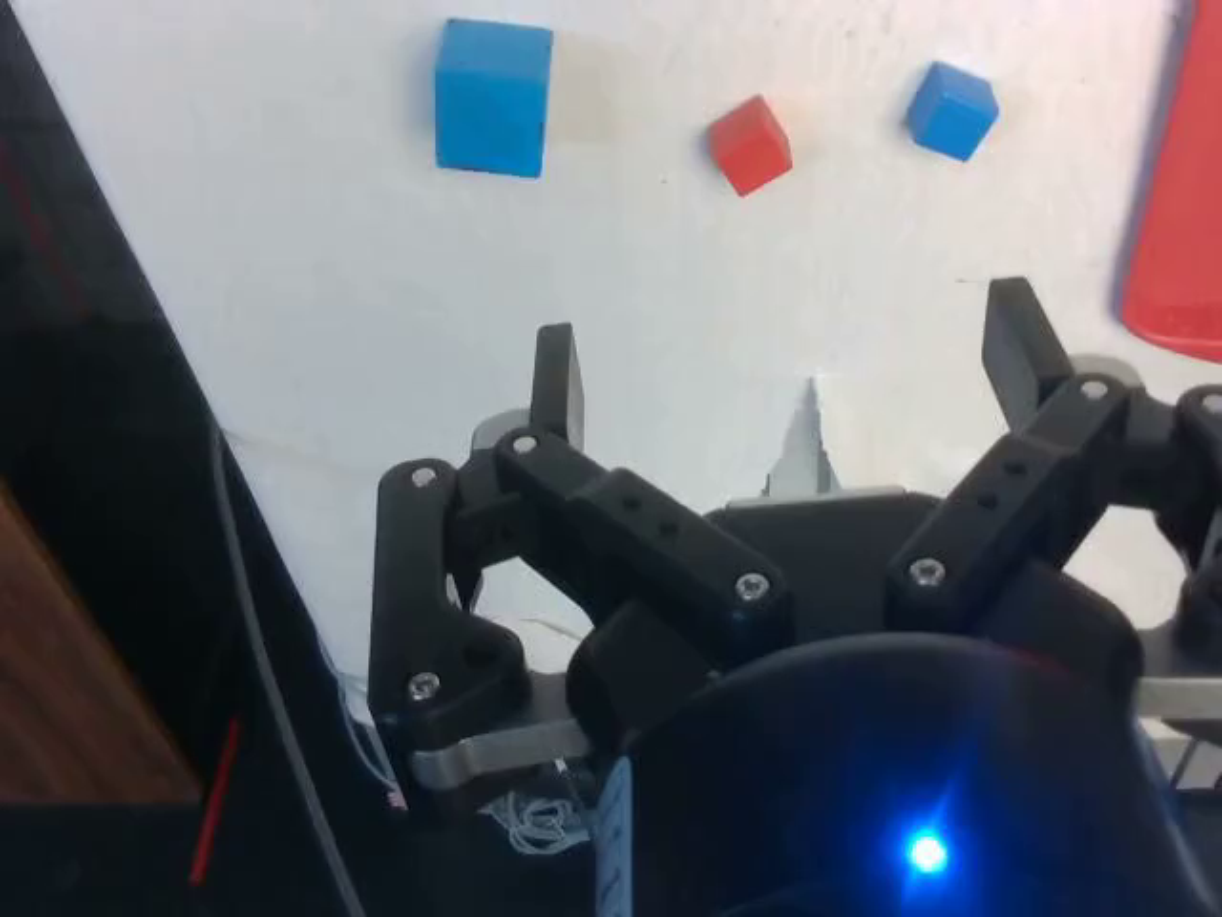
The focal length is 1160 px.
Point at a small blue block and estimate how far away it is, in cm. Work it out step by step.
Position in the image: (493, 65)
Edges: (436, 93), (547, 102)
Size in the image = √((547 - 436)² + (102 - 93)²) = 111 px
True size ≈ 4.9 cm
Depth = focal length · true size / size in the image = 1160 · 4.9 / 111 = 51.2 cm
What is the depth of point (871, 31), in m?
0.541
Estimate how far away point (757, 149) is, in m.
0.554
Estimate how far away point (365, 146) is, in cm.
59.1
